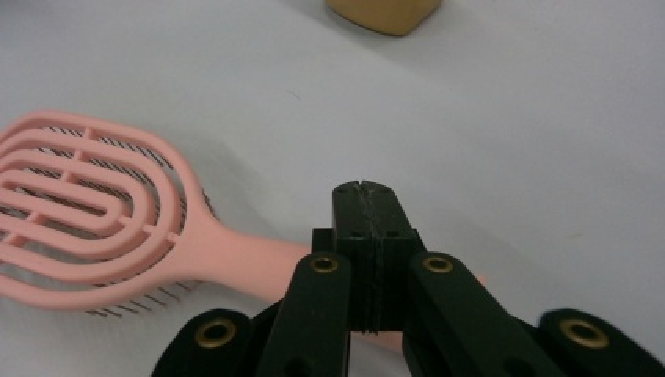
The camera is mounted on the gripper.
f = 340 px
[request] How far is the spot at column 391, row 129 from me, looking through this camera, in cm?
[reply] Approximately 17.5 centimetres.
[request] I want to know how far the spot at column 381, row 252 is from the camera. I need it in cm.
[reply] It's about 7.6 centimetres away.
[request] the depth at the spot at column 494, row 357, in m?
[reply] Around 0.047 metres.
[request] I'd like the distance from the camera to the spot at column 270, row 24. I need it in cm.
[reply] Approximately 22.7 centimetres.
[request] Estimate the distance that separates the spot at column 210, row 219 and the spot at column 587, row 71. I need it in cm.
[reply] Roughly 20.8 centimetres in a straight line.
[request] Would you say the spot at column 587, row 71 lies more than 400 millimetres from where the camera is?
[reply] no
